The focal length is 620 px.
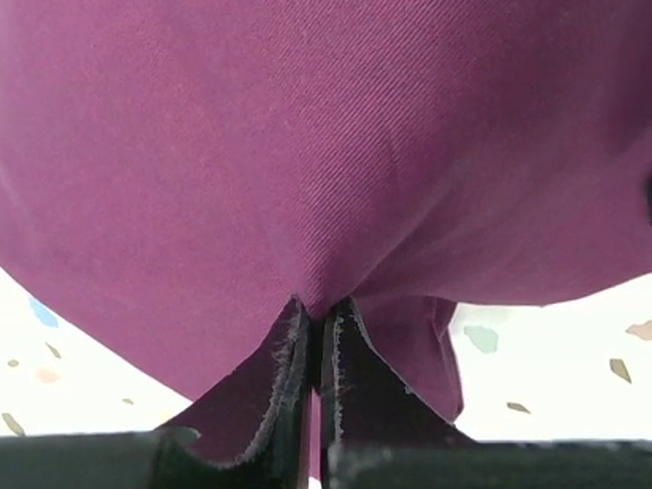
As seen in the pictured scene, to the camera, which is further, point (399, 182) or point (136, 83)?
point (136, 83)

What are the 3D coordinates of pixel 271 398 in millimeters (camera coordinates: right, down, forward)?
(-8, 21, 88)

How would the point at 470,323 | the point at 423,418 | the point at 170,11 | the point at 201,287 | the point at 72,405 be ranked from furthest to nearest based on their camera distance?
the point at 72,405
the point at 470,323
the point at 201,287
the point at 170,11
the point at 423,418

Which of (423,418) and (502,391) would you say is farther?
(502,391)

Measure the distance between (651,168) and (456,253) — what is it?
0.192 ft

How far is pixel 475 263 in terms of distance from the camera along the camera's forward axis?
0.166 meters

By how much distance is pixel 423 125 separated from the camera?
0.126 metres

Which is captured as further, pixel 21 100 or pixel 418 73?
pixel 21 100

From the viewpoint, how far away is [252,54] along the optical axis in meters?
0.140

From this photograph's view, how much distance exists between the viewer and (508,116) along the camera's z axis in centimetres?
13.1

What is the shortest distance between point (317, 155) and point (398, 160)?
0.017 metres

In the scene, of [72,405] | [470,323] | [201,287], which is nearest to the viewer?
[201,287]

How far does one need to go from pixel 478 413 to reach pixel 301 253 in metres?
0.146

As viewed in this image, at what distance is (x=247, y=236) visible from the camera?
170 mm

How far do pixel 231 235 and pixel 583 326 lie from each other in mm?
127

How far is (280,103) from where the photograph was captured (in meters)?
0.138

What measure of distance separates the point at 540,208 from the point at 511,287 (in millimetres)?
35

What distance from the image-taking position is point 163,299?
0.660 ft

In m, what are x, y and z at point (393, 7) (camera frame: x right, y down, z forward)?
(0.013, -0.047, 0.120)

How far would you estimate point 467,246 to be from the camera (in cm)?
15.7

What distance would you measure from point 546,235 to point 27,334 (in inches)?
10.82

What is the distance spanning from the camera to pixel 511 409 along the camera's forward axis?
24.2cm

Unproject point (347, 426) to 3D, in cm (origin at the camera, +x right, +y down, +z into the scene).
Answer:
(0.3, 2.2, 7.7)
